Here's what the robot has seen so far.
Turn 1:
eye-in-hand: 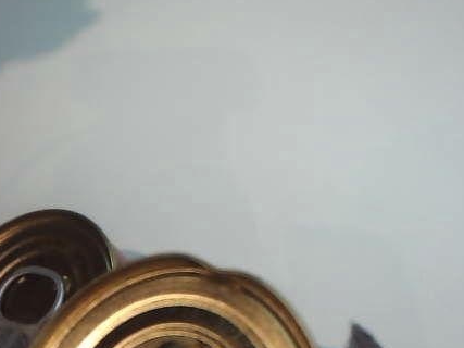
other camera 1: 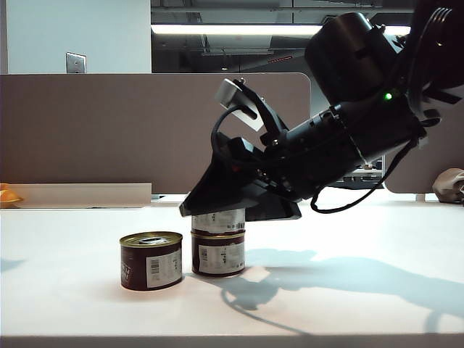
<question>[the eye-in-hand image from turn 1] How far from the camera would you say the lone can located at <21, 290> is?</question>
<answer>138mm</answer>
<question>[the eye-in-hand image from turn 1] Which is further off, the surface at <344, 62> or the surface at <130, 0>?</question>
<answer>the surface at <130, 0></answer>
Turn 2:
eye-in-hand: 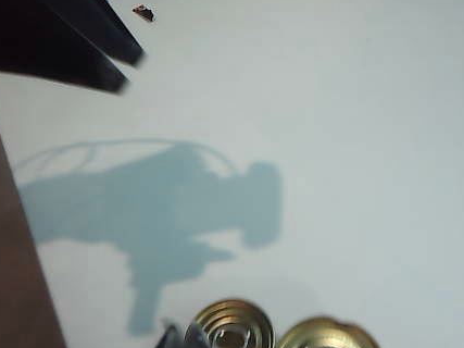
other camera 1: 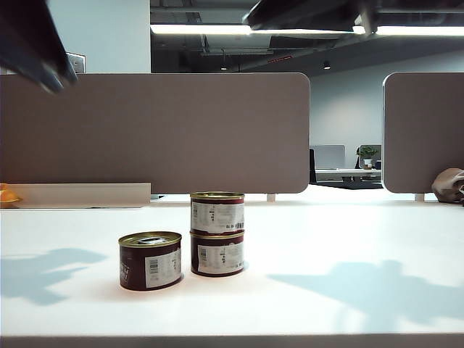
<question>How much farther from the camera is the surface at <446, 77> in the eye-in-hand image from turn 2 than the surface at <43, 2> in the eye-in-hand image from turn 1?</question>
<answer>191mm</answer>
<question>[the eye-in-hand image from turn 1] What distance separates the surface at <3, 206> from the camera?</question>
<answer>204mm</answer>
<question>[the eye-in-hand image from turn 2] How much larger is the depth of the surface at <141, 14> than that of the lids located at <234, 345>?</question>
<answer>384mm</answer>
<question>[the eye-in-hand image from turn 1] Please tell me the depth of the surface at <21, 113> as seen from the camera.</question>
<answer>231mm</answer>
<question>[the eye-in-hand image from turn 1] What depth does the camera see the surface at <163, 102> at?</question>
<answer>212mm</answer>
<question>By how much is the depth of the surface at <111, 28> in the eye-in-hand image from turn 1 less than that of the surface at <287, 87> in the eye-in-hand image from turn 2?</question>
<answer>255mm</answer>
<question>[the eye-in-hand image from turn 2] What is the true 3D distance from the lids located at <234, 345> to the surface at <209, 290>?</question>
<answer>73mm</answer>
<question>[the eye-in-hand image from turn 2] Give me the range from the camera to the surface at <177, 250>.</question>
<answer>391mm</answer>
